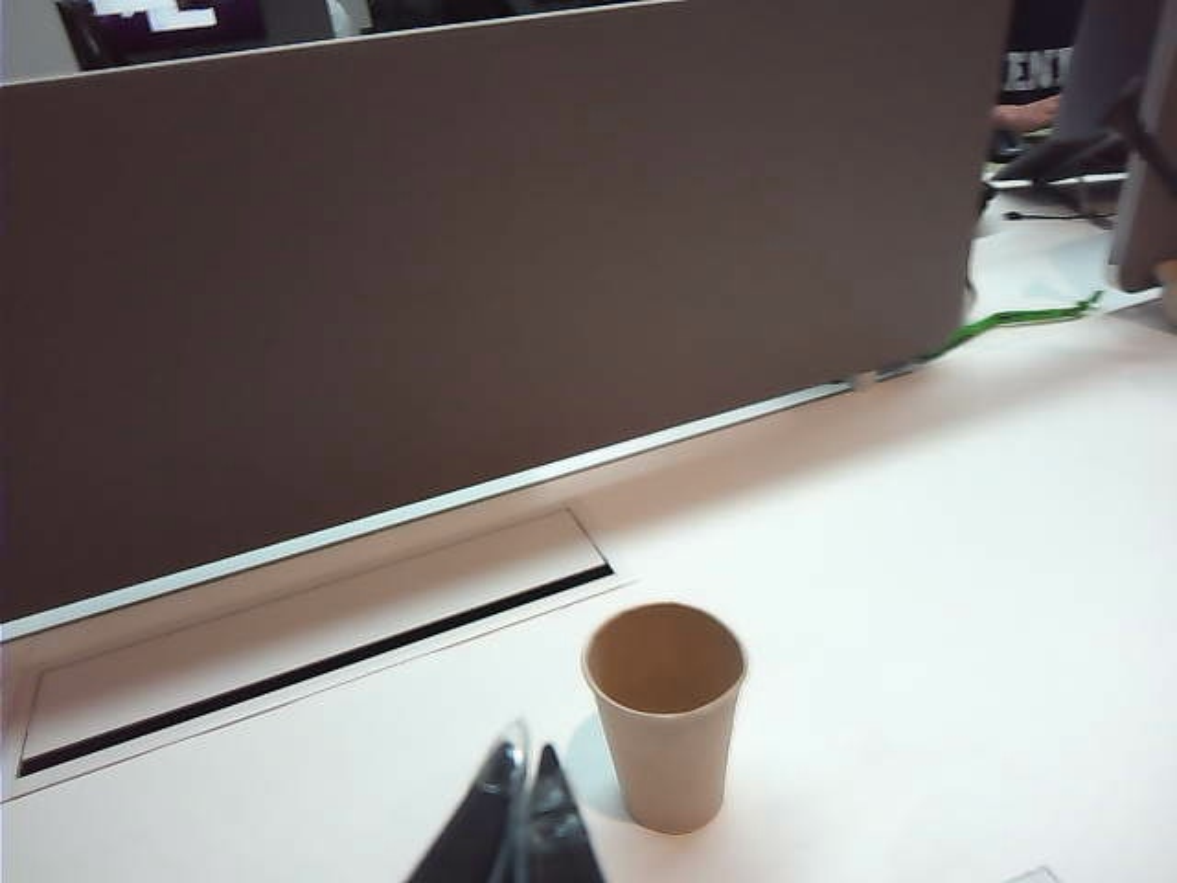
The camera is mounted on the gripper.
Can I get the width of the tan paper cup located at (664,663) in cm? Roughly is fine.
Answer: 6 centimeters
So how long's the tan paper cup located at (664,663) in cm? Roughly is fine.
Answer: 11 centimeters
